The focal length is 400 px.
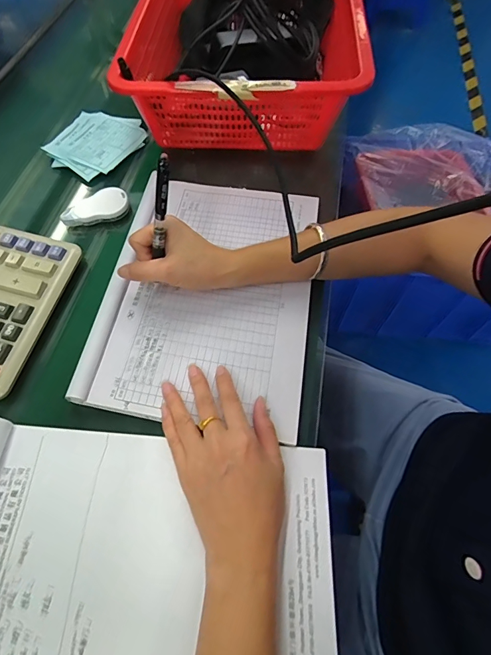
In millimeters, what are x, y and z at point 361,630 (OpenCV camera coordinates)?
(118, 310, 461)

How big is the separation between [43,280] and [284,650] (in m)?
0.385

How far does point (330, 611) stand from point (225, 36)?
2.230ft

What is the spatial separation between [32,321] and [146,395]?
0.492 ft

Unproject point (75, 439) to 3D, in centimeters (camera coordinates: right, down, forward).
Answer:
(-15.6, 10.1, 36.4)

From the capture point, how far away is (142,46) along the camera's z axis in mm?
679

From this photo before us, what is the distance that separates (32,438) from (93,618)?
0.486ft

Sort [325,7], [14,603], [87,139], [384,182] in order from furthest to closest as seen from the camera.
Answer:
[384,182] > [325,7] > [87,139] > [14,603]

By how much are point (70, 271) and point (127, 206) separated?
0.109 metres

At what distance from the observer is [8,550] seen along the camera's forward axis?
1.077ft

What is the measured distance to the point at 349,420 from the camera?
61.6cm

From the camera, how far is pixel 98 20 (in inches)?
37.67

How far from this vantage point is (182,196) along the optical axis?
0.490m

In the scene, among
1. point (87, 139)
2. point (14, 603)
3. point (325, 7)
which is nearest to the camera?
point (14, 603)

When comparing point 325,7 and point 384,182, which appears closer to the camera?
point 325,7

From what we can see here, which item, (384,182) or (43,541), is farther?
(384,182)

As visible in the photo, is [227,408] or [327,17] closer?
[227,408]

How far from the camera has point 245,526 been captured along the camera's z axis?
0.996 ft

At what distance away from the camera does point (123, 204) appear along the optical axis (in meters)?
0.476

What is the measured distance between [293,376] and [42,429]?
0.239 m

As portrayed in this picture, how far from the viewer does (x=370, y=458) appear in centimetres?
56.3

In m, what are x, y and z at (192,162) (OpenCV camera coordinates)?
(-0.076, -0.235, 0.543)

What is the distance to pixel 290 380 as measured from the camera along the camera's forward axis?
0.391 meters
